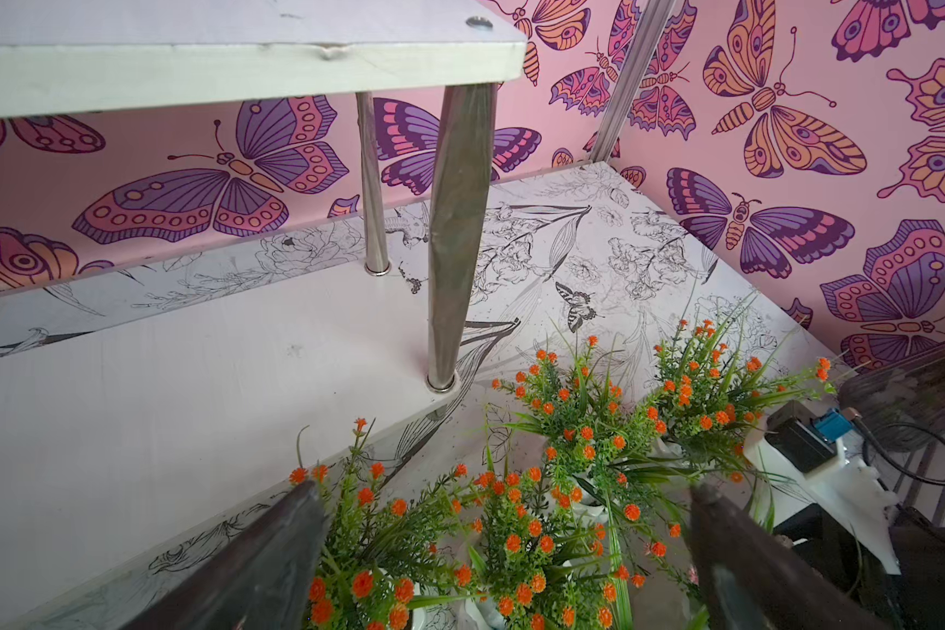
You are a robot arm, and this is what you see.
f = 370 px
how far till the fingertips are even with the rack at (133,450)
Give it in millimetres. 139 millimetres
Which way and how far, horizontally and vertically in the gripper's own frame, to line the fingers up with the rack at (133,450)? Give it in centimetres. 28.7 centimetres to the left; 14.0 centimetres down
